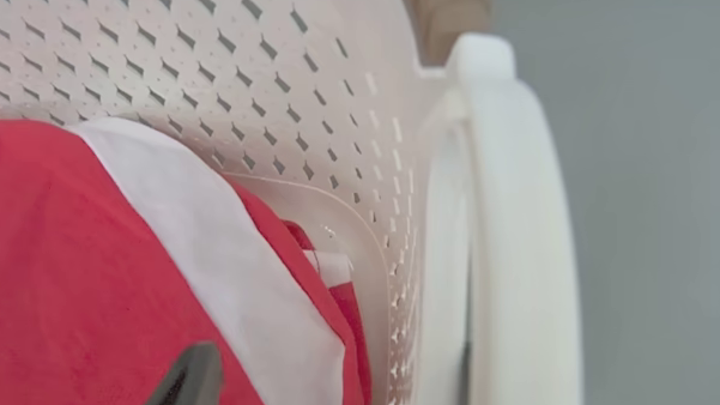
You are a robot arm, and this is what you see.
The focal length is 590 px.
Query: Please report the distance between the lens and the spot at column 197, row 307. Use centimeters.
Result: 16.1
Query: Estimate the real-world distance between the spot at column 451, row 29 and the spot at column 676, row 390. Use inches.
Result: 7.5
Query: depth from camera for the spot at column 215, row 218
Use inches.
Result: 7.0
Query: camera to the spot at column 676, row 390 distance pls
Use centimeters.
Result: 21.2
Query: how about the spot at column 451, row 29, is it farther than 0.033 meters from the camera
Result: Yes
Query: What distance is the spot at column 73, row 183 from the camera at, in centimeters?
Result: 17.7
